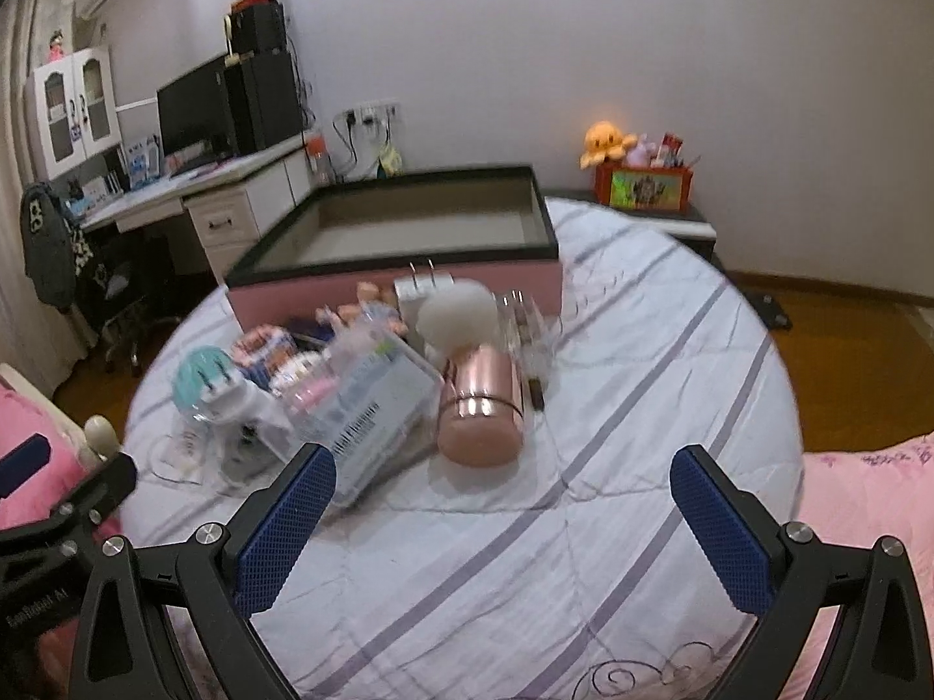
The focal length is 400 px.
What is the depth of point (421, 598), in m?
0.146
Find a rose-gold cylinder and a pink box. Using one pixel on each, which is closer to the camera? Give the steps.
Rose-gold cylinder: at (480, 410), depth ≈ 19.3 cm
Pink box: at (480, 225), depth ≈ 44.3 cm
Comparison: 19.3 < 44.3
Closer: rose-gold cylinder
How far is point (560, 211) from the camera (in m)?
0.468
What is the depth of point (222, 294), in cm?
37.1
